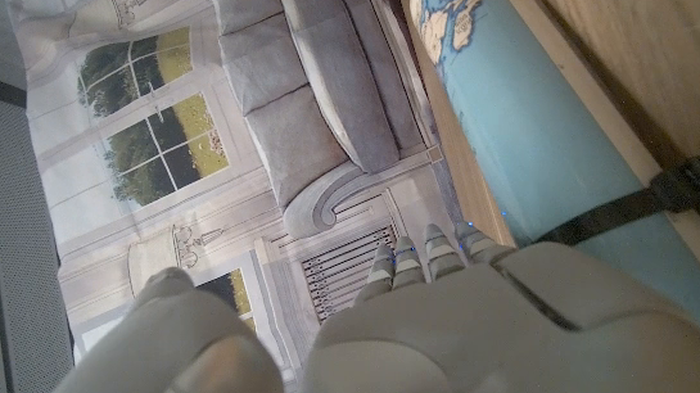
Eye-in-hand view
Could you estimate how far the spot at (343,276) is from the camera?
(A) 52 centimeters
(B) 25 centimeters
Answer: A
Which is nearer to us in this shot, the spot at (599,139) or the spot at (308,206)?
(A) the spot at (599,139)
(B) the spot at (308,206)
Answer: A
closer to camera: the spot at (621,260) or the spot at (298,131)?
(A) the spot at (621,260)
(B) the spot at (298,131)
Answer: A
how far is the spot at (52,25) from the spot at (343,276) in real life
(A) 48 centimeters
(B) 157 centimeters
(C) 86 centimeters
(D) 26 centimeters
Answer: C
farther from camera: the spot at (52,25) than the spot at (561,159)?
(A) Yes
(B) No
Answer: A
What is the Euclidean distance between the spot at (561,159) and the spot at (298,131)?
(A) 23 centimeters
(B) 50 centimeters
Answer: B
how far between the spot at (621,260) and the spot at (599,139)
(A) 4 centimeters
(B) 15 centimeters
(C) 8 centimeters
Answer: A
